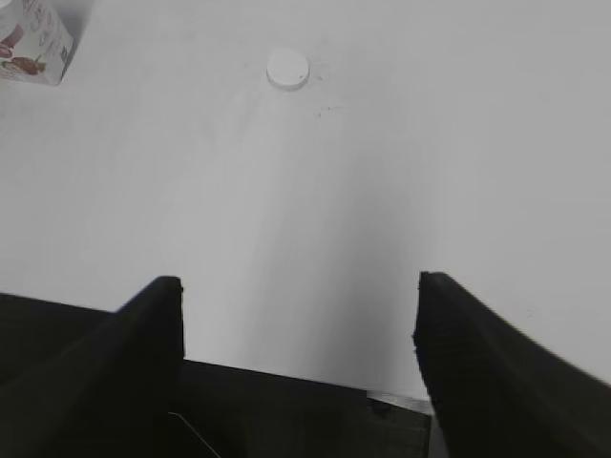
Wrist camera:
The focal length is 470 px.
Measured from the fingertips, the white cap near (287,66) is 0.34 metres away.
